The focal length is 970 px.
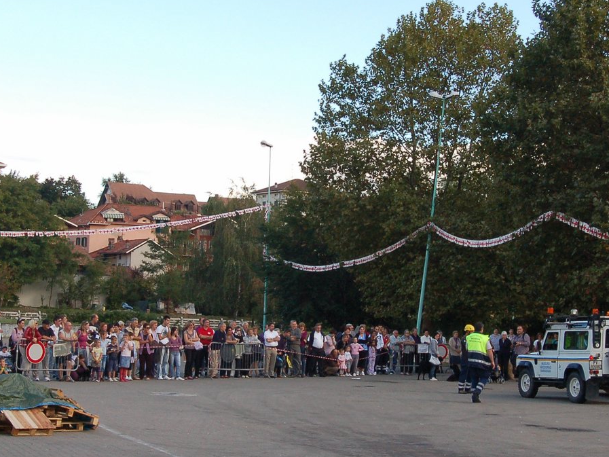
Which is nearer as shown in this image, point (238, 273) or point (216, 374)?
point (216, 374)

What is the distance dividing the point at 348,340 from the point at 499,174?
7965 mm

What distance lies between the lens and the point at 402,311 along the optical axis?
142 ft

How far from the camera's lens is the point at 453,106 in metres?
44.3

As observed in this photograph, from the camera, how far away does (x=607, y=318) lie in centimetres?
2229

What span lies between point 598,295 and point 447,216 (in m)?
11.4

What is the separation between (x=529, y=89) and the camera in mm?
34103

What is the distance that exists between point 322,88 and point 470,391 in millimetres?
24620

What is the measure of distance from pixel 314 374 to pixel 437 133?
1522cm

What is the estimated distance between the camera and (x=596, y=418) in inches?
750

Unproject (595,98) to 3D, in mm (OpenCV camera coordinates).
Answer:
(9001, -4007, 29974)

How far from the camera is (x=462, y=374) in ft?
83.1

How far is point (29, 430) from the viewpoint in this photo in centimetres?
1439

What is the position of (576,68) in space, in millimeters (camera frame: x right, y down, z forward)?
(9046, -5335, 32269)

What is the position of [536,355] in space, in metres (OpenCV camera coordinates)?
(5.66, 3.10, 23.96)

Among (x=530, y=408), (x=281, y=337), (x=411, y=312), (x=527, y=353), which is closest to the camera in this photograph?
(x=530, y=408)

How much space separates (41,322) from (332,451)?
736 inches

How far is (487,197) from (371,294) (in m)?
7.78

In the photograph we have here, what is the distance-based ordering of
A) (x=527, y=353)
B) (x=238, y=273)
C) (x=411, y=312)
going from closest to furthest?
1. (x=527, y=353)
2. (x=411, y=312)
3. (x=238, y=273)

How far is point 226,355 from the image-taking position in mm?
30911

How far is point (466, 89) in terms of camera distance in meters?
45.4

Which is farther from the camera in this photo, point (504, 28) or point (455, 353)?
point (504, 28)
